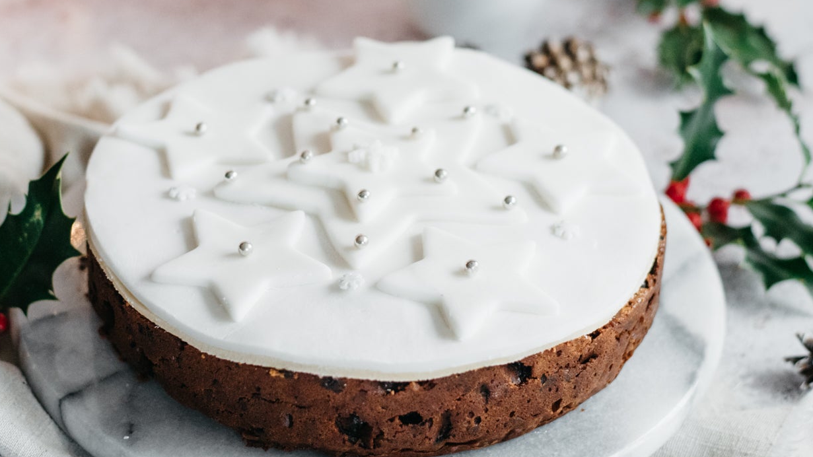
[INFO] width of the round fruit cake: 19.2 centimetres
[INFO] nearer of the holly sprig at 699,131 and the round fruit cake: the round fruit cake
